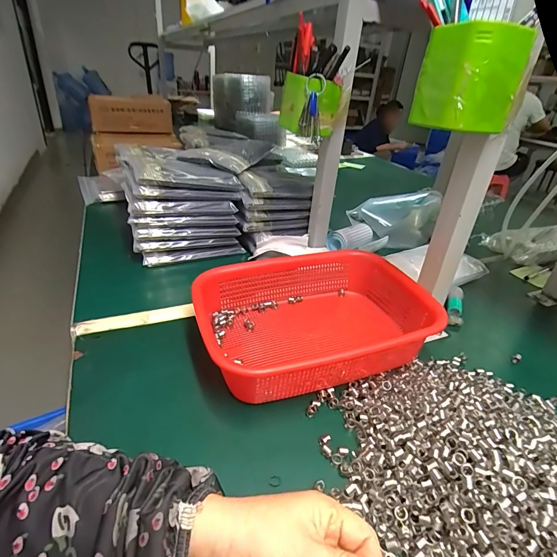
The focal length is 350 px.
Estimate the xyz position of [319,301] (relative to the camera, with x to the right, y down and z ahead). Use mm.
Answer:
(64, 37, 553)

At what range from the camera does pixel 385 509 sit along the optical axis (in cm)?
28.9

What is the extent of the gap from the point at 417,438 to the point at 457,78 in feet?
1.069

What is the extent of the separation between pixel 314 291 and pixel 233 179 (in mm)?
277

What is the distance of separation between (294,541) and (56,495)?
15.9cm

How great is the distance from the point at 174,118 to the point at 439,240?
262.3cm

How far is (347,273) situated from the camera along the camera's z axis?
1.822 ft

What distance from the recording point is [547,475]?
29.3cm

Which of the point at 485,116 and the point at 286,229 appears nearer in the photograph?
the point at 485,116

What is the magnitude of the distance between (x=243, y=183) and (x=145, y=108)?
0.839 meters

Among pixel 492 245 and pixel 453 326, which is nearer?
pixel 453 326

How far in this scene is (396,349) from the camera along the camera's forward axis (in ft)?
1.416

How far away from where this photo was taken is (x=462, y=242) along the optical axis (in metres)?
0.426

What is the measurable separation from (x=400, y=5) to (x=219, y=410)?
0.672 meters

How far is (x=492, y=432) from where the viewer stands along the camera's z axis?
0.323m

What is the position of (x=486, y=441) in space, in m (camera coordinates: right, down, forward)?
(0.187, 0.147, 0.318)

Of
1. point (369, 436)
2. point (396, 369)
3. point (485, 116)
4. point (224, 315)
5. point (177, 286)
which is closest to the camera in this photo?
point (485, 116)

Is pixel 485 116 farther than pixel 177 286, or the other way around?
pixel 177 286

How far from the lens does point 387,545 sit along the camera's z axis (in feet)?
0.885

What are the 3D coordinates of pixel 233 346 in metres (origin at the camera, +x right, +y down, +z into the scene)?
(-0.058, 0.088, 0.452)

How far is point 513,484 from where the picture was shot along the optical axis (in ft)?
0.931

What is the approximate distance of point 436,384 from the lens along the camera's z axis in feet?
1.298

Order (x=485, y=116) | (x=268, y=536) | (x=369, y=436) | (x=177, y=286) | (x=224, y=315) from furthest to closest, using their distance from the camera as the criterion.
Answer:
(x=177, y=286) → (x=224, y=315) → (x=369, y=436) → (x=485, y=116) → (x=268, y=536)
